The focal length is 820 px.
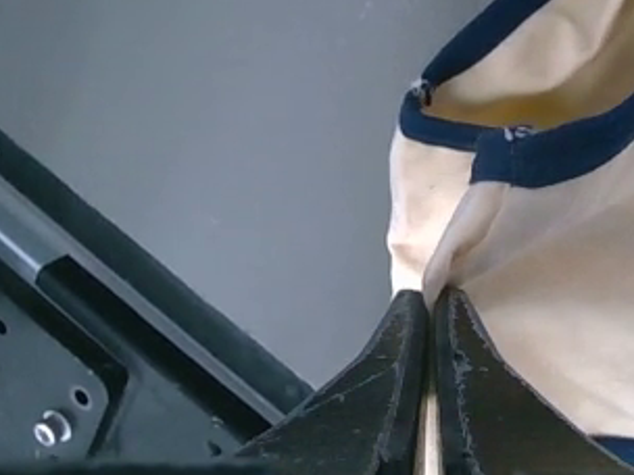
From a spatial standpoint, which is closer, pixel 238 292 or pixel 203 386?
pixel 238 292

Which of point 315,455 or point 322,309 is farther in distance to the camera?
point 322,309

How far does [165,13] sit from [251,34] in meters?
0.03

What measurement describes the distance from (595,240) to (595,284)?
0.39 inches

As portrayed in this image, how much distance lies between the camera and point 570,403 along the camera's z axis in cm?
18.4

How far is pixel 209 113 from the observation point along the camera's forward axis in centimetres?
24.2

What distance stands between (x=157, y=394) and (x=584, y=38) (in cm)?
19.9

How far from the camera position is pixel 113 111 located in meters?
0.26

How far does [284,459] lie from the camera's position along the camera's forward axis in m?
0.08

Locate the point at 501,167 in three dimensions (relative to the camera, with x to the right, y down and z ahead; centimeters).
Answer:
(3.6, -1.3, 15.4)

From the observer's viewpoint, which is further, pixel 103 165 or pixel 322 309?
pixel 103 165

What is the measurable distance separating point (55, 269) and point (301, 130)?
12.4 centimetres

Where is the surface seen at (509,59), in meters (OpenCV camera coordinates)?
(0.043, -0.039, 0.175)

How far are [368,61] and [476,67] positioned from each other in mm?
36

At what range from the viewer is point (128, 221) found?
0.28 metres

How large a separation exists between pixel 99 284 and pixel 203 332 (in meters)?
0.05

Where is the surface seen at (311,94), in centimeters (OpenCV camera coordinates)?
(-0.1, -3.8, 22.0)

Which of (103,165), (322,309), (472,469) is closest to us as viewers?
(472,469)

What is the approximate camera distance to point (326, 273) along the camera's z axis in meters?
0.24

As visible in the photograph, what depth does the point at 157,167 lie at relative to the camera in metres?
0.26

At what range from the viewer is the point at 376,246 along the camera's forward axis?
228 millimetres

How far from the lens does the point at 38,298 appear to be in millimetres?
310

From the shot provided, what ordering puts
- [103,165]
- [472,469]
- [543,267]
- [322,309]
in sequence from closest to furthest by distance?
[472,469]
[543,267]
[322,309]
[103,165]
